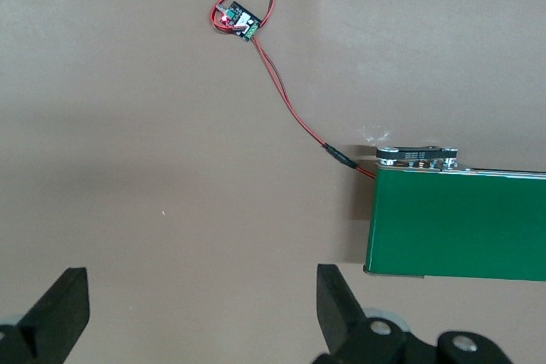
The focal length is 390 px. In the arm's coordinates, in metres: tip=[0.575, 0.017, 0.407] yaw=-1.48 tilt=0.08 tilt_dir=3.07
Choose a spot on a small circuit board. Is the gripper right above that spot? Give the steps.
Small circuit board: at (238, 18)
Going straight down, the gripper lands at: (225, 122)
Error right in the image ~ 0.021 m
Error up in the image ~ 0.148 m
Image right, in the arm's axes = (cos(yaw), sin(yaw)) = (cos(-1.48), sin(-1.48)) = (0.091, -0.996)
Image up, in the arm's axes = (-sin(yaw), cos(yaw)) = (0.996, 0.091)
Move = error right * image right + error up * image up = 0.021 * (0.091, -0.996) + 0.148 * (0.996, 0.091) = (0.149, -0.007) m
New position = tip + move = (0.575, 0.017) + (0.149, -0.007) = (0.724, 0.010) m
Length of the move = sqrt(0.149**2 + (-0.007)**2) = 0.149 m
Lined up (within 0.02 m)? 0.149 >= 0.02, so no
